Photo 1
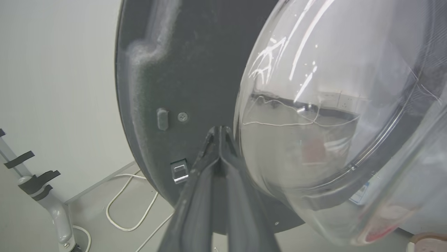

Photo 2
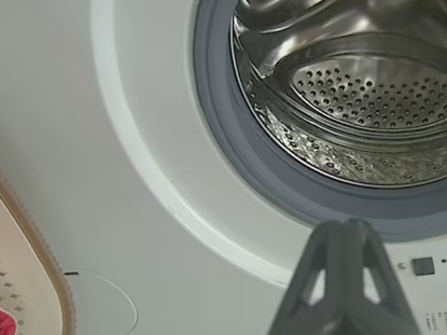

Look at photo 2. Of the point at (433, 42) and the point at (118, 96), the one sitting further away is the point at (433, 42).
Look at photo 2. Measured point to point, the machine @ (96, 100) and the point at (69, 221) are 0.156 m apart.
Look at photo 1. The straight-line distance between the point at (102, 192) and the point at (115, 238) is 0.314 m.
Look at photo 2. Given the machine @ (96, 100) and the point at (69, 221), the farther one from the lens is the point at (69, 221).
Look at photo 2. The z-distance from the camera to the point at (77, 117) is 0.535 m.
